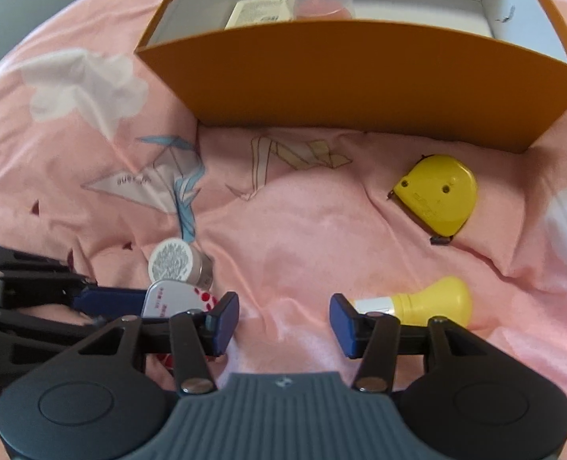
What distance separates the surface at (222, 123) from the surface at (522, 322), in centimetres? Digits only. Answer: 29.8
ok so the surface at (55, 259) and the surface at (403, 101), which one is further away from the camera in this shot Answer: surface at (403, 101)
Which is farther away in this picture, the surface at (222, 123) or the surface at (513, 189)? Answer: surface at (222, 123)
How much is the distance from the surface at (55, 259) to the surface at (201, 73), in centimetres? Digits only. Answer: 16.1
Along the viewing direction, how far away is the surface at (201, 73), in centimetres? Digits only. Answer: 18.4
